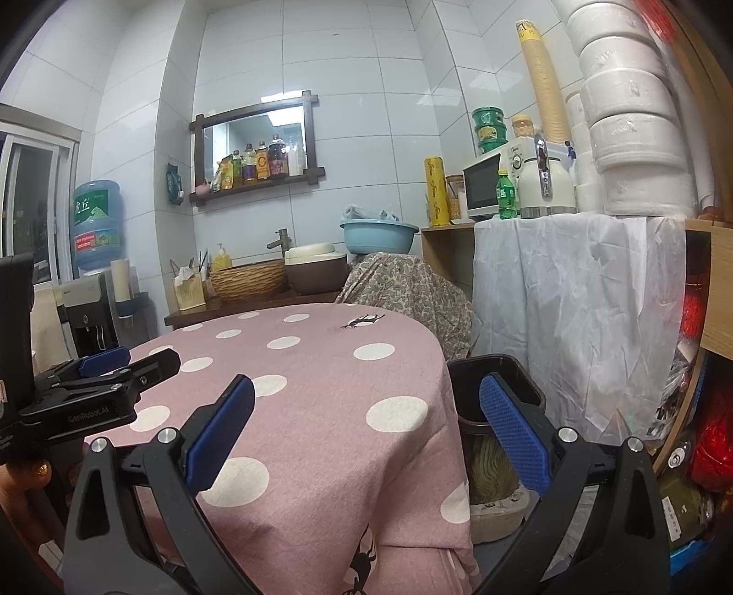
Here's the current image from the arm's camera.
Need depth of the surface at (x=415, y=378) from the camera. 36.3 centimetres
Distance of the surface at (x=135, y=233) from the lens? 95.5 centimetres
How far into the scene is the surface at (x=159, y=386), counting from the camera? 37.3 centimetres
